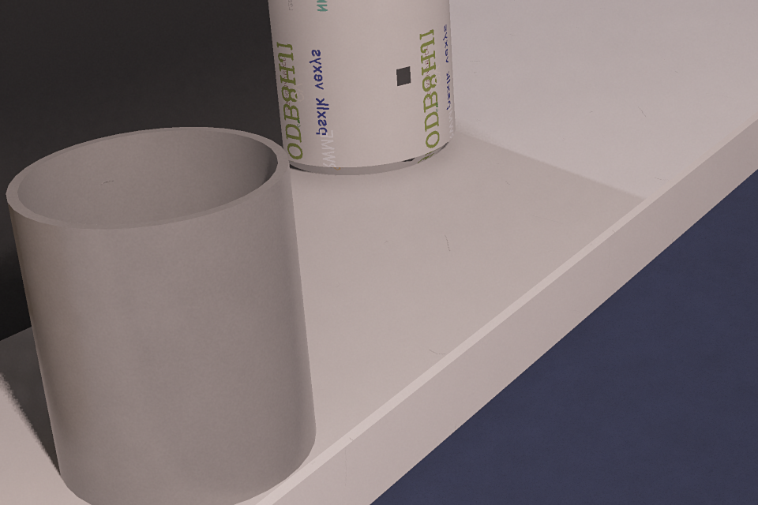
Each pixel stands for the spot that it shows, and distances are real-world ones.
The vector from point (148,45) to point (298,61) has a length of 10 cm.
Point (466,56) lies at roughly 75 cm from the camera.
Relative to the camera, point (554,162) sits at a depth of 60 cm.
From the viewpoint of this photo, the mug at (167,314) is 35 cm away.
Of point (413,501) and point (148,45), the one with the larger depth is point (413,501).
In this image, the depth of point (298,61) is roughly 58 cm.
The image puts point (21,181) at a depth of 37 cm.
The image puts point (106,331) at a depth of 35 cm.
